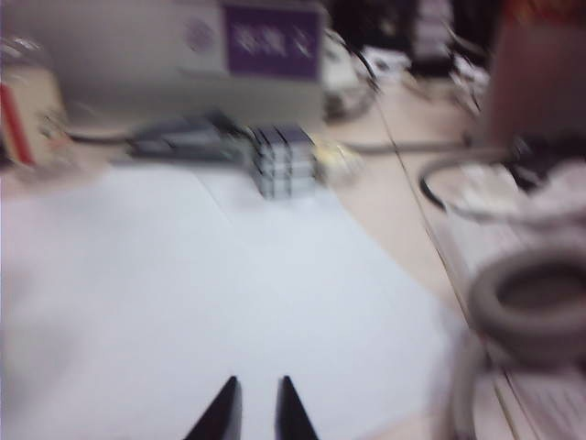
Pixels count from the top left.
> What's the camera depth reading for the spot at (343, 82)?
~66 cm
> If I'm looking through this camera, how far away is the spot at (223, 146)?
~52 cm
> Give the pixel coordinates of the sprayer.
not in view
